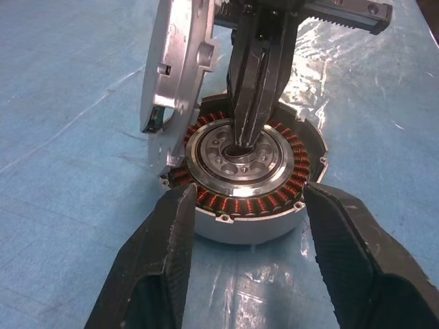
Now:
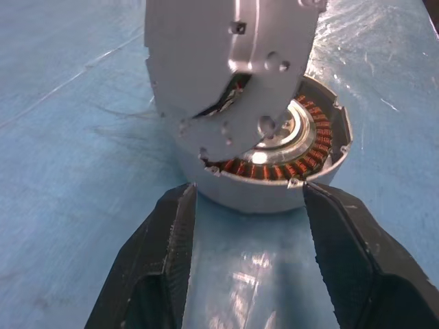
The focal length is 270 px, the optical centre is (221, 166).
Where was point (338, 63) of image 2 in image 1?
[350, 86]
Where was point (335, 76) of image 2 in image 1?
[348, 100]
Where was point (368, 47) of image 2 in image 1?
[378, 69]
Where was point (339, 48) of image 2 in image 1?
[350, 70]
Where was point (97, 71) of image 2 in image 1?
[120, 95]
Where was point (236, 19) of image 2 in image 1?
moved
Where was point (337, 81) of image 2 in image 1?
[351, 105]
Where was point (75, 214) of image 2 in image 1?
[112, 243]
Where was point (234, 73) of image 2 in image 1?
moved
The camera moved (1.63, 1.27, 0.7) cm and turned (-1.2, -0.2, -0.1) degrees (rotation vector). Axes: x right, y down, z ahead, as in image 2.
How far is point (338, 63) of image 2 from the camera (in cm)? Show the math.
Match in image 1: (350, 86)
Lens distortion: small
Corrected for the turn = (350, 86) rotated by (1.2, 0.2, 0.1) degrees = (352, 80)
Shift in y = 80 - 63 = 17 px
Pixels from centre = 80 - 166 = -86 px
Depth = (focal length * move down - pixels from centre * move ahead) / shift = (270 * 1.27 - (-86) * 0.7) / 17 = (342.9 - (-60.2)) / 17 = 403.1 / 17 = 23.7 cm
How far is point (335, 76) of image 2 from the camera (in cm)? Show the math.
Match in image 1: (348, 100)
Lens distortion: small
Corrected for the turn = (348, 100) rotated by (1.2, 0.2, 0.1) degrees = (350, 94)
Shift in y = 94 - 76 = 18 px
Pixels from centre = 94 - 166 = -72 px
Depth = (focal length * move down - pixels from centre * move ahead) / shift = (270 * 1.27 - (-72) * 0.7) / 18 = (342.9 - (-50.4)) / 18 = 393.3 / 18 = 21.9 cm
